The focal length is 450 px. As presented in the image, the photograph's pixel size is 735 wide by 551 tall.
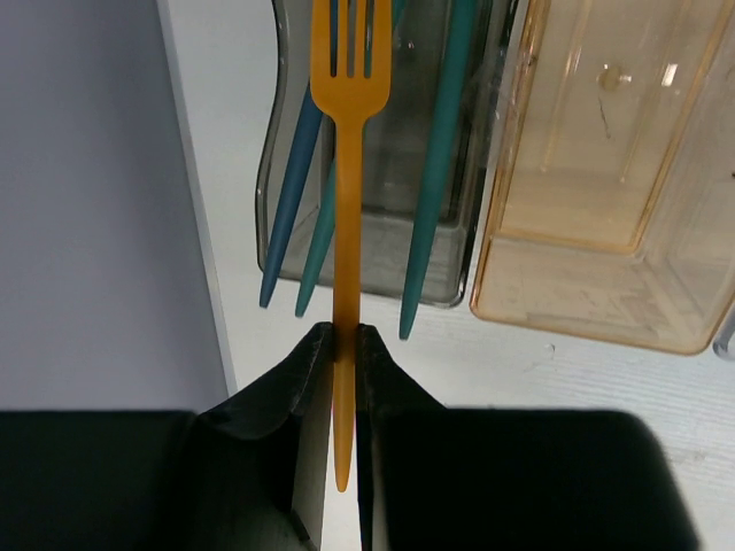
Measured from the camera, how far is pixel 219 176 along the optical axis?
0.239m

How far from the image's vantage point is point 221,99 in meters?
0.219

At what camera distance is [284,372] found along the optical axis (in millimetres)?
99

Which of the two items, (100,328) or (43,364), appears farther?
(100,328)

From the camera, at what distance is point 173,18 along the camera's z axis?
0.677 ft

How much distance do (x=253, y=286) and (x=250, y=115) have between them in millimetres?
98

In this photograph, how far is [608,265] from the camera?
8.15 inches

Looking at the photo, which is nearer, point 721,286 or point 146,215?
point 721,286

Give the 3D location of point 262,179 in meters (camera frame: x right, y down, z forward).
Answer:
(-0.037, -0.038, 0.167)

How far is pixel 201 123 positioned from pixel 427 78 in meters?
0.117

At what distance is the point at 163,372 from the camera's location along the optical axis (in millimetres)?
283

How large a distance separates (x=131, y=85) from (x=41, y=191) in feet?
0.238

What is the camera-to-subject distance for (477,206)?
0.496 feet

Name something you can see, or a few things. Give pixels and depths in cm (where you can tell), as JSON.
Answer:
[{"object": "amber see-through bin", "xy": [597, 172]}, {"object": "slim yellow-orange plastic fork", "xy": [341, 172], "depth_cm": 12.7}, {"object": "dark grey see-through bin", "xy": [385, 172]}, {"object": "lilac wall", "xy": [80, 195], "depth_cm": 21.0}]

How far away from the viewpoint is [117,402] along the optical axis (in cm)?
24.9

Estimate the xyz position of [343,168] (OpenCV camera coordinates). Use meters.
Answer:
(-0.005, -0.032, 0.126)

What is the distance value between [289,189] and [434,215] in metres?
0.054

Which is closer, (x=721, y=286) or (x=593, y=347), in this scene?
(x=721, y=286)
